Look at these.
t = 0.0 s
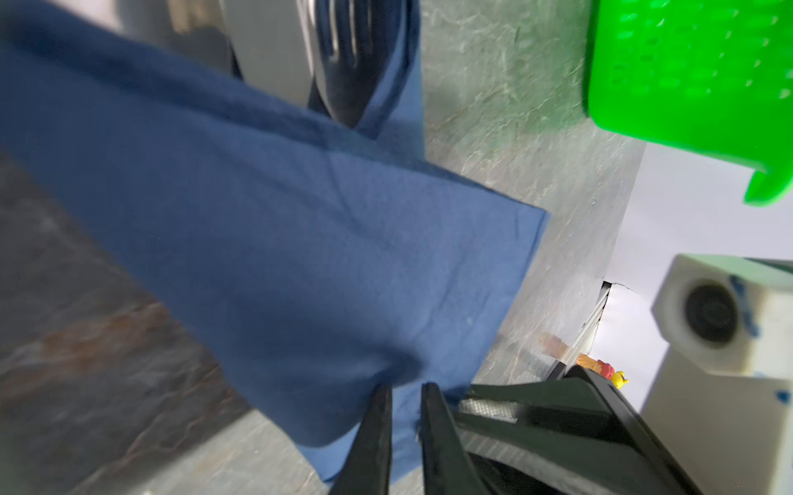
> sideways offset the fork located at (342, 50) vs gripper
1.4 cm left
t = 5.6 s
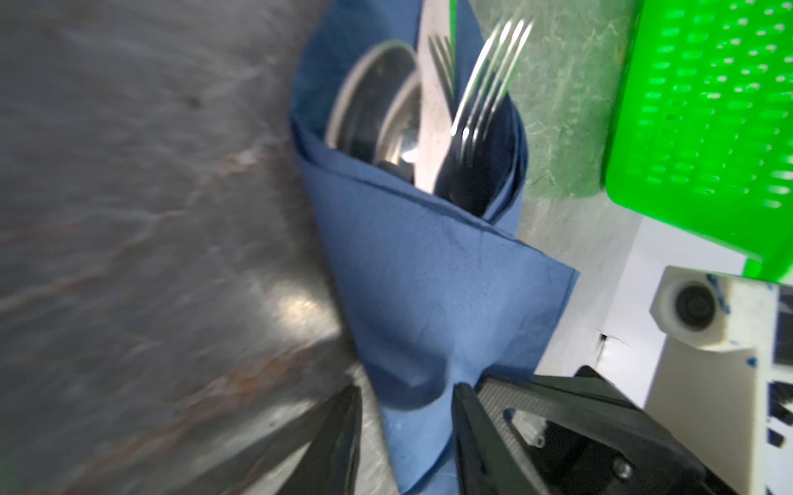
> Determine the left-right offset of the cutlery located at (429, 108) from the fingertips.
0.9 cm right
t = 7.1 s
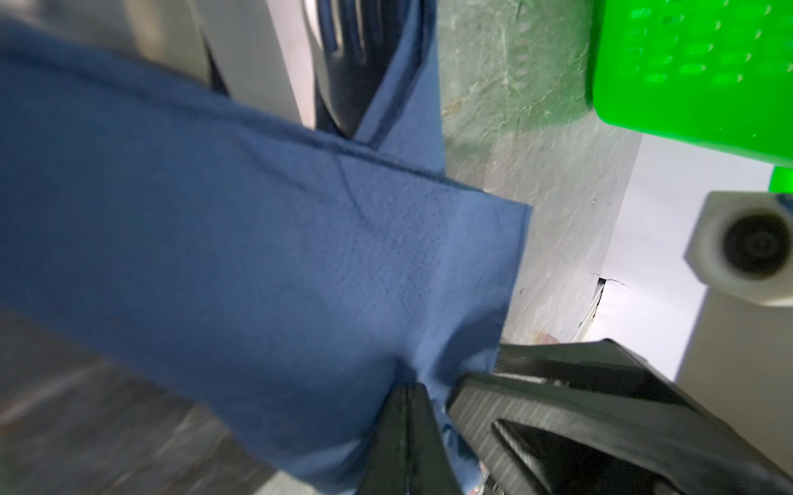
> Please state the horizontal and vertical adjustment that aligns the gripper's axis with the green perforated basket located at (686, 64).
12.9 cm right; 9.9 cm up
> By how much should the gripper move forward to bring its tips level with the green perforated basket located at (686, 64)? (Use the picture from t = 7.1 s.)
8.2 cm
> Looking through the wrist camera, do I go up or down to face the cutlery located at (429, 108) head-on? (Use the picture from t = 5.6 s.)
Up
